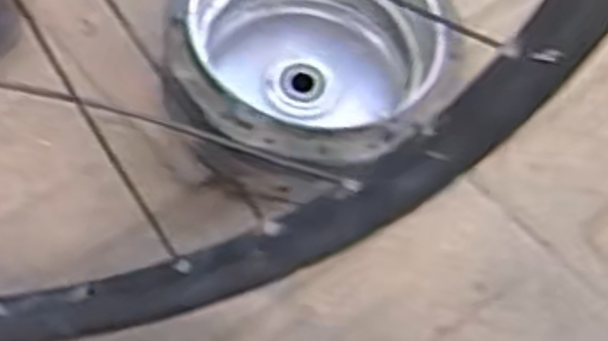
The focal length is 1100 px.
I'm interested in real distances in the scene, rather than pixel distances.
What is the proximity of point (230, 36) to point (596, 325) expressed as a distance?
0.809 feet

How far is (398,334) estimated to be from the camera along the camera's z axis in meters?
0.527

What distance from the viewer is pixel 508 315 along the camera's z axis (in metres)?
0.540

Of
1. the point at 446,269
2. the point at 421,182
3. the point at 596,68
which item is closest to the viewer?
the point at 421,182

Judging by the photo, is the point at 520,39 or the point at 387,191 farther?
the point at 387,191

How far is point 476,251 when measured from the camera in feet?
1.844

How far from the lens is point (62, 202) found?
56.9cm

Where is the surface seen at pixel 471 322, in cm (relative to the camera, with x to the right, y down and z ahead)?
(7.9, 7.2, 53.5)

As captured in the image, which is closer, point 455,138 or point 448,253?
point 455,138

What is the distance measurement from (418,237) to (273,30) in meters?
0.150

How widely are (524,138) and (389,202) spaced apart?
184mm

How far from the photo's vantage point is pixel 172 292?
495 mm

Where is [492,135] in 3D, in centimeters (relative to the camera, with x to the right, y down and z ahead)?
(7.0, -1.3, 41.6)

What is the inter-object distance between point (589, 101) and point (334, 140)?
175 mm

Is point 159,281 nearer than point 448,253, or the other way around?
point 159,281

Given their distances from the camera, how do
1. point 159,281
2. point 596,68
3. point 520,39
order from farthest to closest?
1. point 596,68
2. point 159,281
3. point 520,39

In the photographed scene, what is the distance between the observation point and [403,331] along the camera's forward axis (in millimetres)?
529

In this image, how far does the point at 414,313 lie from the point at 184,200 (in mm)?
137

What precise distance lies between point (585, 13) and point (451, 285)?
209mm

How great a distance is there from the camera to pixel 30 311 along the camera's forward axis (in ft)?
1.656

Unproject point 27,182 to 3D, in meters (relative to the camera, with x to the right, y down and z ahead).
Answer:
(-0.147, 0.007, 0.577)

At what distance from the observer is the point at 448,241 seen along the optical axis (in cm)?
56.5

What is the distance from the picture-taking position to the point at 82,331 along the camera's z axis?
0.509 meters
